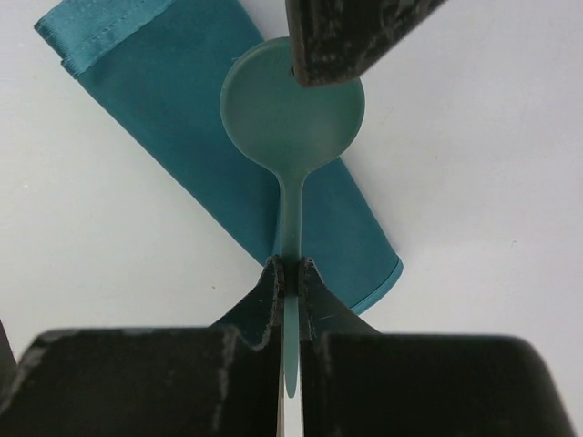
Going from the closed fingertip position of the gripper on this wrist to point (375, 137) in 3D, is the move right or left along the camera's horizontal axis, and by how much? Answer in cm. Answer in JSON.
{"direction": "right", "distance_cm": 5.6}

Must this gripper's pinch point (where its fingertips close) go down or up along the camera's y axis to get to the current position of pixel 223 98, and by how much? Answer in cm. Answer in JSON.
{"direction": "up", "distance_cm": 5.3}

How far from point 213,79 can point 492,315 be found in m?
0.344

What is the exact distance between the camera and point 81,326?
0.803ft

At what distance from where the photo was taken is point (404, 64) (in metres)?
0.230

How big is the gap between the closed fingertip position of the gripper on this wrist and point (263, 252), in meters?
0.088

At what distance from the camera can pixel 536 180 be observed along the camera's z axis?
0.302 meters

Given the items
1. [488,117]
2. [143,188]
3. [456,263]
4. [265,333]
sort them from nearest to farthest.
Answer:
[265,333]
[143,188]
[488,117]
[456,263]

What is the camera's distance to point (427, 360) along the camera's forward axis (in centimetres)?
3.2

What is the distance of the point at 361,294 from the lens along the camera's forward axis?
26.2 centimetres

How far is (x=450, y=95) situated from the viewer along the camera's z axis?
24.7 centimetres

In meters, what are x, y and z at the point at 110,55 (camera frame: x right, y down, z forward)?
(-0.087, -0.078, 0.165)

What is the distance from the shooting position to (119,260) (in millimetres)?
233

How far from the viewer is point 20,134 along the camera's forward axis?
0.622 ft

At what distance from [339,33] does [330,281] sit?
0.685 ft

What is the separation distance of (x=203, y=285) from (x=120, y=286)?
0.180ft

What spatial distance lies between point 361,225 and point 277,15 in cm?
14.0

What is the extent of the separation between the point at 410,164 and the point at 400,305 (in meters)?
0.131

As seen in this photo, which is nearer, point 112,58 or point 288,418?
point 288,418

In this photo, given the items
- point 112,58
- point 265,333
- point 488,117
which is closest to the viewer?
point 265,333

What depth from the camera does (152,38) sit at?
0.168 meters

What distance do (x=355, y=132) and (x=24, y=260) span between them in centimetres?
22.0

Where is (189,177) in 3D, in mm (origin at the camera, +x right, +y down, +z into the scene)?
(-60, -25, 201)

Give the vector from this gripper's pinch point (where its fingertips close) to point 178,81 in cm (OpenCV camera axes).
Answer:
(-5.9, -8.9, 3.3)

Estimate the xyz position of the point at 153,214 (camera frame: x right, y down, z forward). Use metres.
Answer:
(-0.091, -0.004, 0.226)

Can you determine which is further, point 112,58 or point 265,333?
point 112,58

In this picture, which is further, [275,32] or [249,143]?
[275,32]
